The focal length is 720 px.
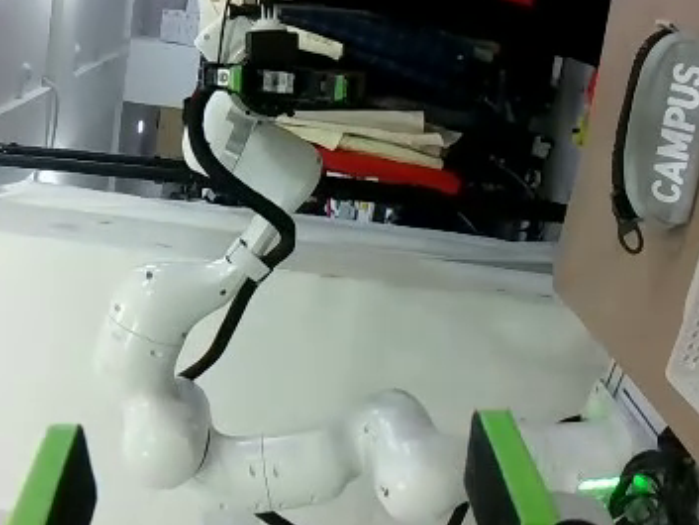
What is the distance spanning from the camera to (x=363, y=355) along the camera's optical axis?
6.754ft

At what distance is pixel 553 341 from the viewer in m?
2.139

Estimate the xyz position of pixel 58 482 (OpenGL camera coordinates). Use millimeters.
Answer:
(-57, -45, -131)

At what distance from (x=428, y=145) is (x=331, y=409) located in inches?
32.09

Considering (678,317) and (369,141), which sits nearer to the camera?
(678,317)

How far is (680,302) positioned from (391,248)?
5.049 feet

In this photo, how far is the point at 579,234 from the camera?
3.236 ft

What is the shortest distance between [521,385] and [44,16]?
303.2cm

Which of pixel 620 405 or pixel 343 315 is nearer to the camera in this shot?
pixel 620 405

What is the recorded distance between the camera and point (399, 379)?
6.893 feet

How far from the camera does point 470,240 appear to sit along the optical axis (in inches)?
96.70

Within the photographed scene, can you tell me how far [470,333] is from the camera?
2.087m

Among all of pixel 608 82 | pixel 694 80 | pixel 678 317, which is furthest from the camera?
pixel 608 82

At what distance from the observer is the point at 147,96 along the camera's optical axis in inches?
236.19

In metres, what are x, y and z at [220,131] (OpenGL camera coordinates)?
(-0.145, 0.149, -0.800)

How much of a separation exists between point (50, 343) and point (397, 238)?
1135 millimetres

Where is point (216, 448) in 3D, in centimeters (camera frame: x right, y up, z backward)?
(-17.8, -25.7, -95.5)

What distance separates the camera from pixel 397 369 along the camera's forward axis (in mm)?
2090

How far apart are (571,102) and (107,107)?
144.19 inches

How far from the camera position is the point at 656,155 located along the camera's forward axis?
0.723 meters

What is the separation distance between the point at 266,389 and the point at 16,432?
0.763 meters

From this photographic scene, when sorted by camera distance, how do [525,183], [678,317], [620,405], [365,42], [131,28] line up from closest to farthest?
[678,317], [620,405], [365,42], [525,183], [131,28]

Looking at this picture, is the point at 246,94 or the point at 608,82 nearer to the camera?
the point at 246,94
